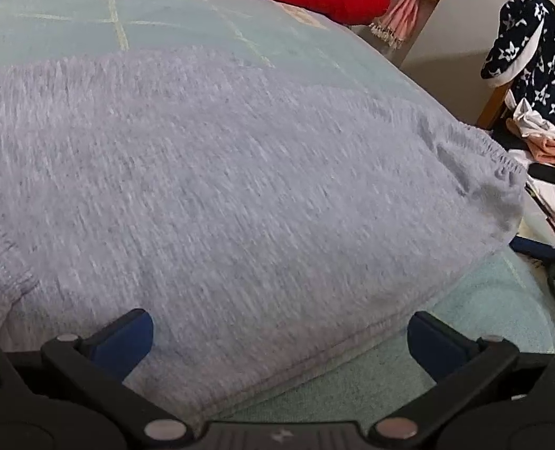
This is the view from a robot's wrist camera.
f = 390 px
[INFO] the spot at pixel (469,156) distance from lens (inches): 15.2
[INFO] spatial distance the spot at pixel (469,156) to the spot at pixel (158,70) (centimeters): 32.3
